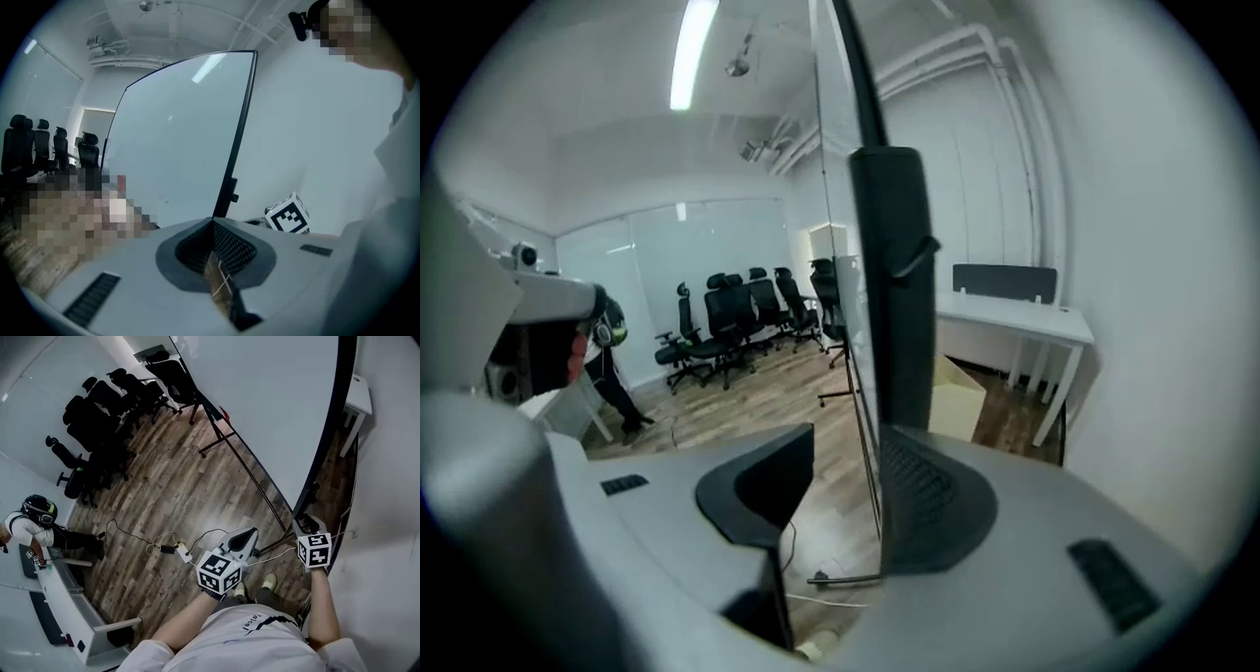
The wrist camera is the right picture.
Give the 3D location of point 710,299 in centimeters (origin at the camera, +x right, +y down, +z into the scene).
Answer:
(-164.6, -39.6, 218.9)

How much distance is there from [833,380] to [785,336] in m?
1.550

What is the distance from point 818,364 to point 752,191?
2920 millimetres

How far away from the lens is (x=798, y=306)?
7.954ft

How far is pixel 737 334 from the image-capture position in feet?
6.951

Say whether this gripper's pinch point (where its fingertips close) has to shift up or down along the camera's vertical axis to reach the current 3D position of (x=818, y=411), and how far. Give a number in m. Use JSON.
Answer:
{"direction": "down", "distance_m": 0.601}

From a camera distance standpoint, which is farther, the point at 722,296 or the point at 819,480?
the point at 722,296

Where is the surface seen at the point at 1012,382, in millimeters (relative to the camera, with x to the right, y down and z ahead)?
(1468, 441, 1371)

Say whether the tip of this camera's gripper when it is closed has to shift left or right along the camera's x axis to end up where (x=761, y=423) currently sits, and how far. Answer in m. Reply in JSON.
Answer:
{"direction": "left", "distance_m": 0.649}

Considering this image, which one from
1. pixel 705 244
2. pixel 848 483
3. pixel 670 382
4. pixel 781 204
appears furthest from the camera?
pixel 781 204

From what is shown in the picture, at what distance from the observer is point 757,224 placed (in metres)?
2.845

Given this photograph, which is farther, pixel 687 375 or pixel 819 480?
pixel 687 375

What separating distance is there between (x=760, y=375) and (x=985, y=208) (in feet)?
9.001

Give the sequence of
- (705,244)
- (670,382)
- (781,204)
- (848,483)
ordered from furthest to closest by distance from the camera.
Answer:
(781,204), (705,244), (670,382), (848,483)

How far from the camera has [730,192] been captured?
2437mm

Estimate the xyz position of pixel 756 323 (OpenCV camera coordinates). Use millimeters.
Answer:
(-1245, -117, 2730)

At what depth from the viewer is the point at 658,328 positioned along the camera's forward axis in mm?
2251

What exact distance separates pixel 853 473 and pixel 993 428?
99.3cm

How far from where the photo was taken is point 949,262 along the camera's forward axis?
5.267 ft

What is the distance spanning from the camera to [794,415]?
152.9cm

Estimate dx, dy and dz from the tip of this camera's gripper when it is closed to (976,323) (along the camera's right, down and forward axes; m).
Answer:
(0.772, -0.099, 0.905)

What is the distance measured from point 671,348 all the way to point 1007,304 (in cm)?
333.5

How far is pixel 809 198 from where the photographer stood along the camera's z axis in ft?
9.380

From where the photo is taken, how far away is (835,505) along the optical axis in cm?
81.8

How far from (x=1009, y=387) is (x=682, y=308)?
3614 mm

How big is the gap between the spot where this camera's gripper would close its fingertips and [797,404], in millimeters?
1699

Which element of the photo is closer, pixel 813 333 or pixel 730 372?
pixel 730 372
